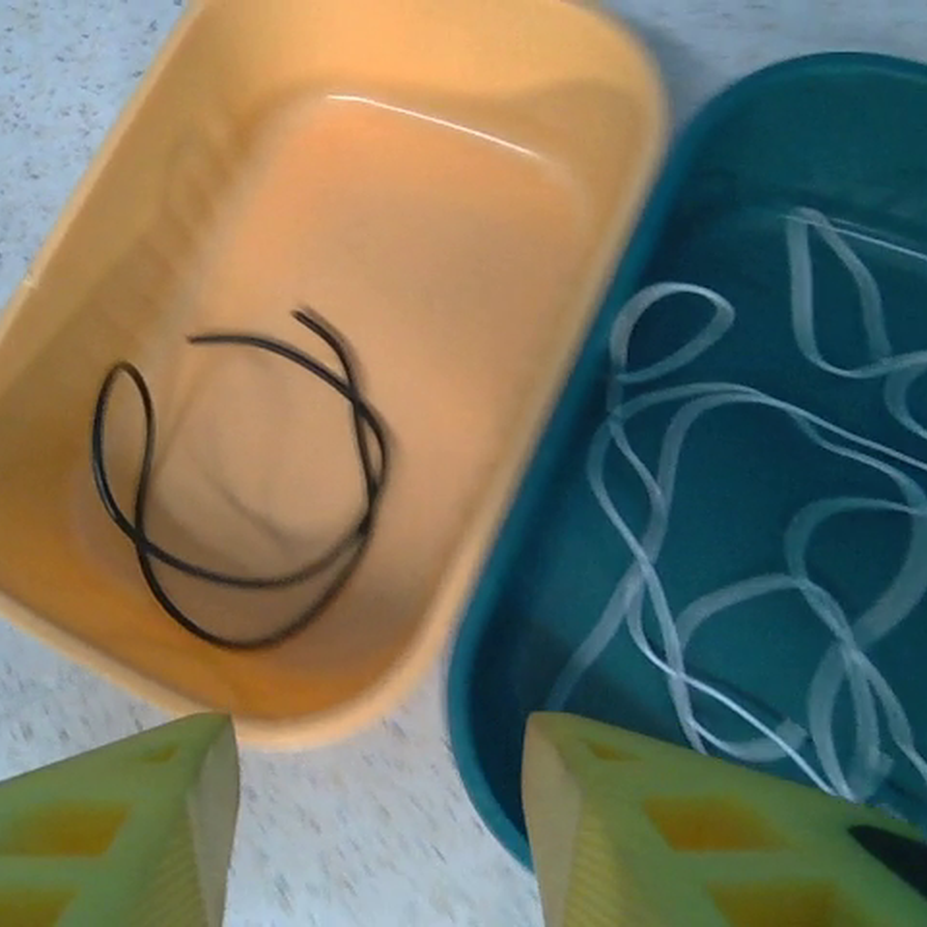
### Looking at this photo, which direction (right or left) should the gripper shift to line up with the yellow bin seen at [20, 520]?
left

### Seen from the wrist camera, is moving the teal bin seen at [512, 640] toward the yellow bin seen at [20, 520] a move to the right or to the left?
left

